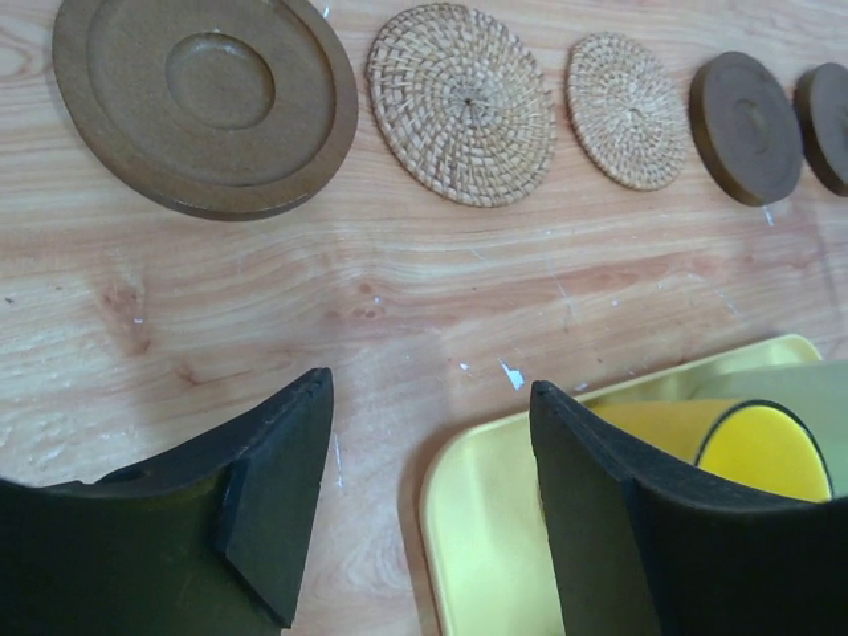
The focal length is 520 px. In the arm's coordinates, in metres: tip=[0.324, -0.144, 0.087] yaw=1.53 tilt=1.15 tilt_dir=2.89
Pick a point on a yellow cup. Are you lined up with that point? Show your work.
Yellow cup: at (751, 443)
Going straight down, the gripper lands at: (354, 401)
Offset right in the picture ~ 0.149 m
Offset up in the picture ~ -0.013 m
Picture right, in the arm's axes = (cos(yaw), sin(yaw)) = (cos(1.53), sin(1.53)) = (0.041, 0.999)
Picture up, in the arm's axes = (-sin(yaw), cos(yaw)) = (-0.999, 0.041)
Move = offset right * picture right + offset up * picture up = 0.149 * (0.041, 0.999) + (-0.013) * (-0.999, 0.041) = (0.019, 0.148) m
Target = tip + move = (0.324, -0.144) + (0.019, 0.148) = (0.343, 0.004) m
Length of the move = sqrt(0.019**2 + 0.148**2) = 0.149 m
Lined up (within 0.02 m)? 0.149 >= 0.02, so no
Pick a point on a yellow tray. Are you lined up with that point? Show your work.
Yellow tray: at (484, 530)
Going straight down, the gripper lands at: (354, 401)
Offset right in the picture ~ 0.063 m
Offset up in the picture ~ -0.053 m
Picture right, in the arm's axes = (cos(yaw), sin(yaw)) = (cos(1.53), sin(1.53)) = (0.041, 0.999)
Picture up, in the arm's axes = (-sin(yaw), cos(yaw)) = (-0.999, 0.041)
Move = offset right * picture right + offset up * picture up = 0.063 * (0.041, 0.999) + (-0.053) * (-0.999, 0.041) = (0.056, 0.061) m
Target = tip + move = (0.324, -0.144) + (0.056, 0.061) = (0.380, -0.083) m
Length of the move = sqrt(0.056**2 + 0.061**2) = 0.083 m
Lined up (within 0.02 m)? 0.083 >= 0.02, so no
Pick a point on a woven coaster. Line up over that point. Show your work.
Woven coaster: at (464, 109)
Going straight down, the gripper lands at: (354, 401)
Offset right in the picture ~ 0.044 m
Offset up in the picture ~ 0.145 m
Picture right, in the arm's axes = (cos(yaw), sin(yaw)) = (cos(1.53), sin(1.53)) = (0.041, 0.999)
Picture up, in the arm's axes = (-sin(yaw), cos(yaw)) = (-0.999, 0.041)
Move = offset right * picture right + offset up * picture up = 0.044 * (0.041, 0.999) + 0.145 * (-0.999, 0.041) = (-0.143, 0.050) m
Target = tip + move = (0.324, -0.144) + (-0.143, 0.050) = (0.181, -0.094) m
Length of the move = sqrt((-0.143)**2 + 0.050**2) = 0.151 m
Lined up already (within 0.02 m)? 0.151 >= 0.02, so no
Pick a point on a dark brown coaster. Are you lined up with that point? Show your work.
Dark brown coaster: at (746, 131)
Going straight down, the gripper lands at: (354, 401)
Offset right in the picture ~ 0.264 m
Offset up in the picture ~ 0.198 m
Picture right, in the arm's axes = (cos(yaw), sin(yaw)) = (cos(1.53), sin(1.53)) = (0.041, 0.999)
Picture up, in the arm's axes = (-sin(yaw), cos(yaw)) = (-0.999, 0.041)
Move = offset right * picture right + offset up * picture up = 0.264 * (0.041, 0.999) + 0.198 * (-0.999, 0.041) = (-0.187, 0.272) m
Target = tip + move = (0.324, -0.144) + (-0.187, 0.272) = (0.137, 0.128) m
Length of the move = sqrt((-0.187)**2 + 0.272**2) = 0.330 m
Lined up (within 0.02 m)? 0.330 >= 0.02, so no
